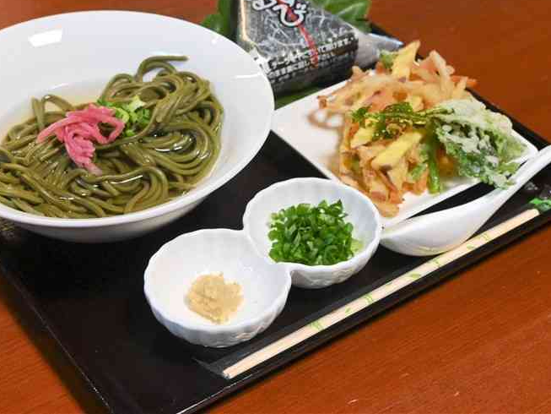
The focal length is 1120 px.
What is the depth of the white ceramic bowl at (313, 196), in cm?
66.9
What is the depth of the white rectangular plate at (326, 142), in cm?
75.3
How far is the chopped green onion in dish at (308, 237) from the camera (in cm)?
64.8
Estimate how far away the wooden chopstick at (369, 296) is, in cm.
63.9
